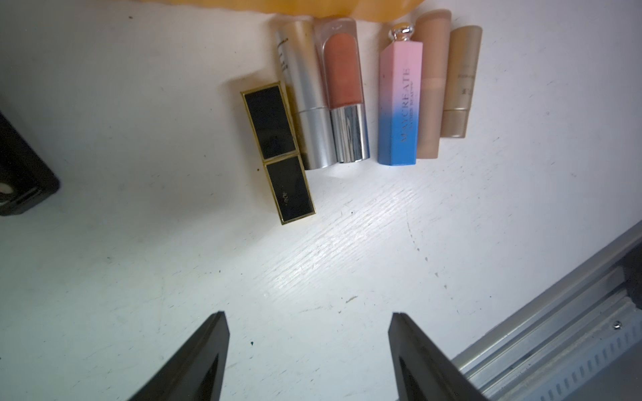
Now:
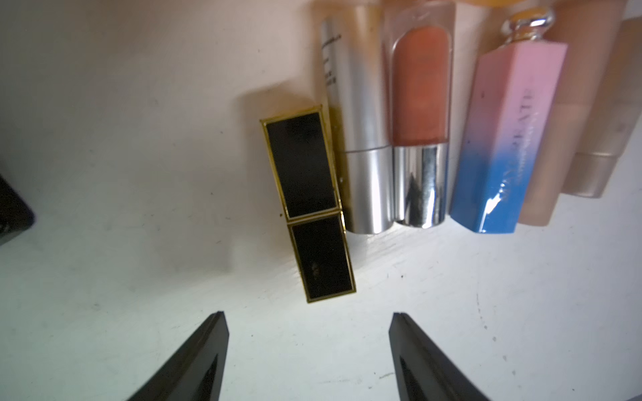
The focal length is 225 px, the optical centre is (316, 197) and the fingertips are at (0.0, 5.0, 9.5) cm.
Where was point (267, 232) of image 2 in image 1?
[248, 184]
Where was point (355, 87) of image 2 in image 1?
[300, 70]
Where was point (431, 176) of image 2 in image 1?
[355, 125]
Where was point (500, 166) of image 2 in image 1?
[398, 118]
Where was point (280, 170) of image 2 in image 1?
[256, 126]
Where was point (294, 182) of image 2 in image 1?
[266, 134]
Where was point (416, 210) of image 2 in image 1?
[349, 150]
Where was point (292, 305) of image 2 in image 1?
[271, 242]
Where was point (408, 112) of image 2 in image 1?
[336, 85]
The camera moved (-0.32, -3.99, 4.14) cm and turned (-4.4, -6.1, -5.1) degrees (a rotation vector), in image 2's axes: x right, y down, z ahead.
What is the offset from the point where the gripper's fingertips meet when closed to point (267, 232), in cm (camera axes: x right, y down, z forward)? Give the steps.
In image 1: (248, 184)
Lens distortion: small
Corrected for the turn = (248, 184) rotated by (4.4, 6.1, 5.1) degrees = (275, 162)
Shift in y = 162 - 232 = -70 px
Pixels from centre = 162 - 197 = -35 px
Depth = (focal length · move down - pixels from centre · move ahead) / shift = (225 · (-3.99) - (-35) · 4.14) / (-70) = (-897.75 - (-144.9)) / (-70) = -752.85 / (-70) = 10.8 cm
Right of the camera = (x - centre x) · depth / focal length = (267 - 316) · 10.8 / 225 = -2.4 cm
Down from the camera = (y - centre y) · depth / focal length = (232 - 197) · 10.8 / 225 = 1.7 cm
From the fingertips = (right, down, depth) - fingertips = (-2.4, 1.7, 10.8) - (0.0, 5.0, 9.5) = (-2.4, -3.3, 1.3) cm
Between the fingers? no
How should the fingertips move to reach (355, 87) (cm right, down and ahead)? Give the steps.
In image 1: (300, 70)
Lens distortion: small, but non-square pixels can throw off triangulation
Estimated depth ≈ 8.1 cm
Right of the camera ≈ 1.4 cm
Down from the camera ≈ -3.7 cm
From the fingertips = (right, down, depth) - fingertips = (1.4, -3.7, 8.1) - (0.0, 5.0, 9.5) = (1.4, -8.7, -1.4) cm
Between the fingers? no
